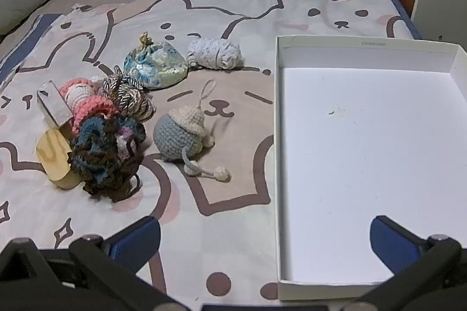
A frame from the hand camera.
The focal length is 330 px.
Operator: Which side of the shiny blue patterned pouch do I nudge, left or right, so it ends up closer to the middle of the image?
Robot: Left.
Operator: Ranked by vertical place in the image, with rank 1 nearest the top edge, which of the shiny blue patterned pouch or the round grey crochet ball has the higher-numbered rank?
Robot: The round grey crochet ball.
